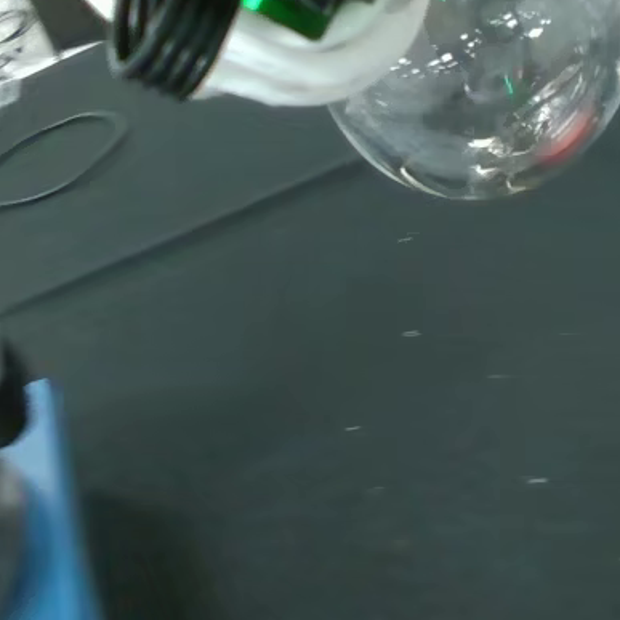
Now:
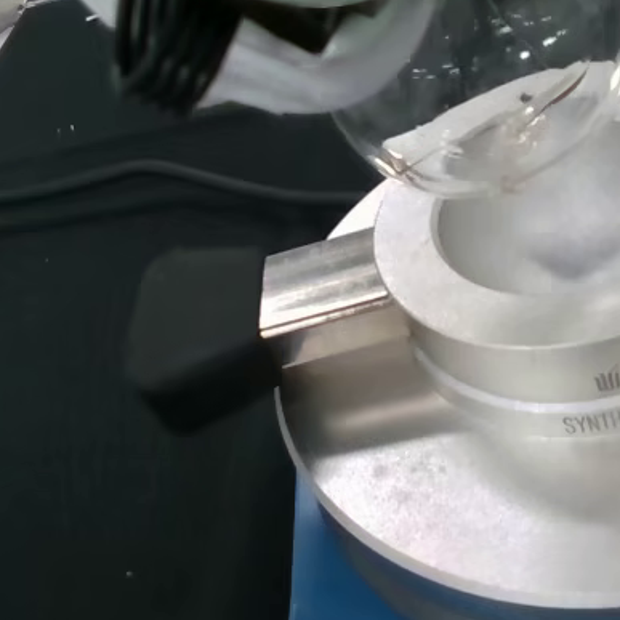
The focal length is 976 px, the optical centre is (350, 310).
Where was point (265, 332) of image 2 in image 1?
out of view
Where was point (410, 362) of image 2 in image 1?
out of view
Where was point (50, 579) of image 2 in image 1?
out of view
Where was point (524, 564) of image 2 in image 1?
out of view
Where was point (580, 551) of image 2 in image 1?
out of view
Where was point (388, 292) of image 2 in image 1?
out of view
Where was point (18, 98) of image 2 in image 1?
out of view
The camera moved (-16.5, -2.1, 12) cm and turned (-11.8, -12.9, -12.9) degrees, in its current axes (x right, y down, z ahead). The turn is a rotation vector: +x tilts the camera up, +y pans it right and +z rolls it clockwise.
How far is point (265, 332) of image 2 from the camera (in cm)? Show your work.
In image 1: out of view, so can't triangulate
Depth ≈ 20.6 cm
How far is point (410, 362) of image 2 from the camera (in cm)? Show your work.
In image 1: out of view, so can't triangulate
Depth ≈ 21.2 cm
